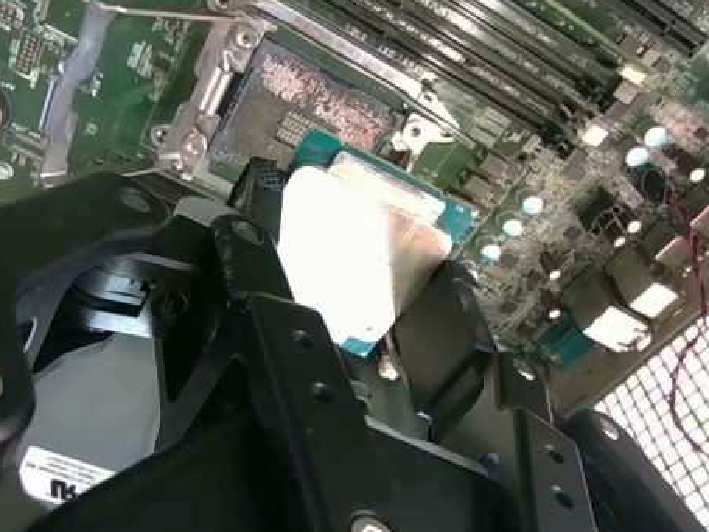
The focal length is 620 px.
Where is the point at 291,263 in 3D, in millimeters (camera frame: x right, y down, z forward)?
(-15, -1, 145)

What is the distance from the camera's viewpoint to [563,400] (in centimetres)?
28.9

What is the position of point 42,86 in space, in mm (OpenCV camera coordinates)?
(-116, -67, 222)

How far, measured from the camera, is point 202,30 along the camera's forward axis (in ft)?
0.699

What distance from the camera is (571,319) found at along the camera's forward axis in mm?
288

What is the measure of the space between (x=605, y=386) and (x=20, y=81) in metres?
0.267

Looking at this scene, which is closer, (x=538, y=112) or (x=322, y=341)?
(x=322, y=341)

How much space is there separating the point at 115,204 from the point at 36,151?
6.68 inches

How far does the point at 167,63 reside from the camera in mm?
219

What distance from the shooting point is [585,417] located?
0.377 feet

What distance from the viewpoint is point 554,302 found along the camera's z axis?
28.0 centimetres

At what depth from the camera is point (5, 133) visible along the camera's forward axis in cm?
23.2

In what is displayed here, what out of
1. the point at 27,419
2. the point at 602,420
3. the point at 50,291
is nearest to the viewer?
the point at 27,419

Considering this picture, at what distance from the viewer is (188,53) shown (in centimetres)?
21.8

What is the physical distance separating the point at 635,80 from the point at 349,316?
0.425ft

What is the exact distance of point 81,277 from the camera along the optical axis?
9.6 cm

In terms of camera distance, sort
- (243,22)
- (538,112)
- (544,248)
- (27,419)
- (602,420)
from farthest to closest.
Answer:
1. (544,248)
2. (538,112)
3. (243,22)
4. (602,420)
5. (27,419)

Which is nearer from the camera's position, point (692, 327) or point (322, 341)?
point (322, 341)

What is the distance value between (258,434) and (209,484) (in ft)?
0.033

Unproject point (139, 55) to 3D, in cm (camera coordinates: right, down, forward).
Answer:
(-7.7, -7.6, 21.7)

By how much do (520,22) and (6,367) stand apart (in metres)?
0.201

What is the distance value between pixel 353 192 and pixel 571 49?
12.4 centimetres

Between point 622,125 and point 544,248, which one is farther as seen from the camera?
point 544,248
